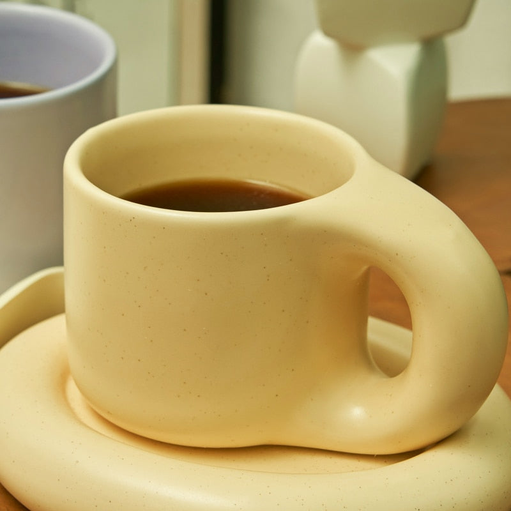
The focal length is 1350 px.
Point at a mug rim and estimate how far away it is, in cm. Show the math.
Position in the image: (199, 108)
Opposite edges: (64, 162), (360, 147)
Size in pixels = √((360 - 64)² + (162 - 147)²) = 296 px
True size ≈ 8.6 cm
Depth = focal length × true size / size in pixels = 1350 × 8.6 / 296 = 39.2 cm
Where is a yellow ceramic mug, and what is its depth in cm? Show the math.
Position in the image: (269, 290)
Opposite edges: (64, 227), (502, 358)
Size in pixels = √((502 - 64)² + (358 - 227)²) = 457 px
True size ≈ 12.4 cm
Depth = focal length × true size / size in pixels = 1350 × 12.4 / 457 = 36.6 cm
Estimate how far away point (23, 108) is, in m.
0.431
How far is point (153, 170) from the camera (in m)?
0.415
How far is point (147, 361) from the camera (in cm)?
36.8
